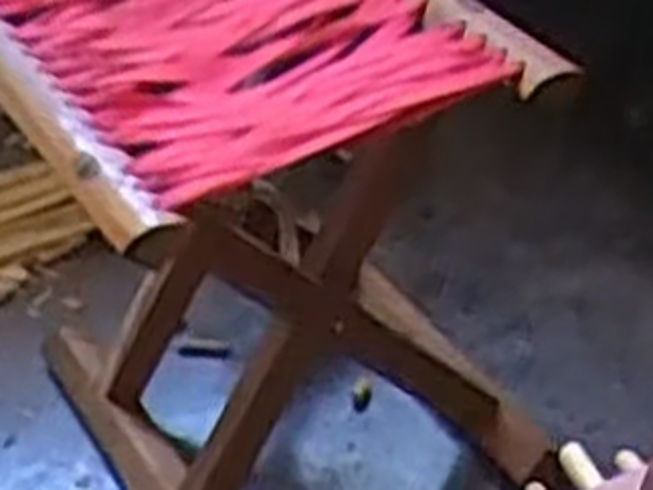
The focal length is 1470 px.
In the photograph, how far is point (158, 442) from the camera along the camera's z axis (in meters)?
0.963

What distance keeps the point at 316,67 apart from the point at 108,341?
1.031ft

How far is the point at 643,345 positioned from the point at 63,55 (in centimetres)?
44.0

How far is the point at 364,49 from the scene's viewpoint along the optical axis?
79.0cm

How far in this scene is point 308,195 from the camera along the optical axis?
3.473 feet

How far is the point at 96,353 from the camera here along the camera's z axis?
101.3 centimetres

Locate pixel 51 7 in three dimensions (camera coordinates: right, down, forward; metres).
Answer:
(-0.156, -0.136, 0.849)

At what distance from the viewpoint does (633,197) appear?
3.603 ft

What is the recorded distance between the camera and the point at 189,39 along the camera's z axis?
82.3cm

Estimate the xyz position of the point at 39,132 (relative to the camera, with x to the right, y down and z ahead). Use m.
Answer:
(-0.147, -0.057, 0.761)

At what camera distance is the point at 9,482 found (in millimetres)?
978

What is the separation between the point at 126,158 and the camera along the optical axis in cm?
72.9

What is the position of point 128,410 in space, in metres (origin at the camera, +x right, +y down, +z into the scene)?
(-0.130, 0.108, 0.974)

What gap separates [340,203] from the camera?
3.501ft
